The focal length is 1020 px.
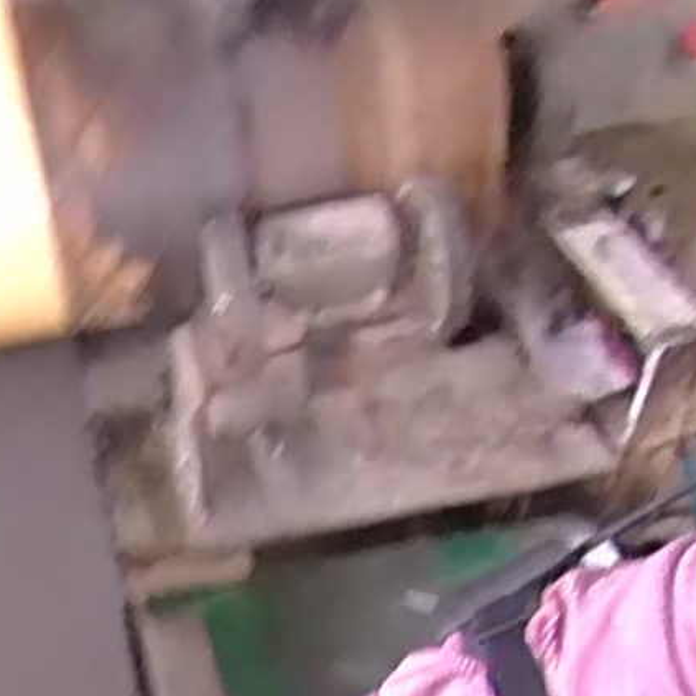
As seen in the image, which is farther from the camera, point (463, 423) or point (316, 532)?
point (463, 423)

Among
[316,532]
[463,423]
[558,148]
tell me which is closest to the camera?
[316,532]

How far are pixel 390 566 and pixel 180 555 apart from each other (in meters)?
0.140

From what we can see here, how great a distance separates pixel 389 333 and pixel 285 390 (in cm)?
16.1

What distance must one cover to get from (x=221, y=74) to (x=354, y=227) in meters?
0.126

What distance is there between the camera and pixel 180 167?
0.686 meters

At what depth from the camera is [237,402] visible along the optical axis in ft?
2.434

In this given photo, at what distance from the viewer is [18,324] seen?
680 millimetres

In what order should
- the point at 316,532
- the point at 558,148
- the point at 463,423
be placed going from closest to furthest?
the point at 316,532
the point at 463,423
the point at 558,148

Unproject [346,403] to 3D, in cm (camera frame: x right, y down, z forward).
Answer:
(-0.2, 4.2, 75.6)

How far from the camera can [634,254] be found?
77.3cm

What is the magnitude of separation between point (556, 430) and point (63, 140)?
0.393 metres

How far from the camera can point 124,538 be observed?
25.95 inches

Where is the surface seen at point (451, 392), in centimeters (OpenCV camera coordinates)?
(7.8, 3.6, 80.1)

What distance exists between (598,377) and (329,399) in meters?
0.192

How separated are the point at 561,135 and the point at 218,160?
449 millimetres

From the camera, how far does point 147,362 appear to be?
0.799 meters

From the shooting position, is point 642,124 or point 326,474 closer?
point 326,474

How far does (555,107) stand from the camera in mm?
988

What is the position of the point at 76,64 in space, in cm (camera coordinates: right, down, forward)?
(-17.2, -17.6, 65.6)

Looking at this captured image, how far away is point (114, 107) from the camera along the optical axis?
667mm

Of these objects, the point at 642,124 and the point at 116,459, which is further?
the point at 642,124

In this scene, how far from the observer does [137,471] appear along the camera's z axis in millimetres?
726
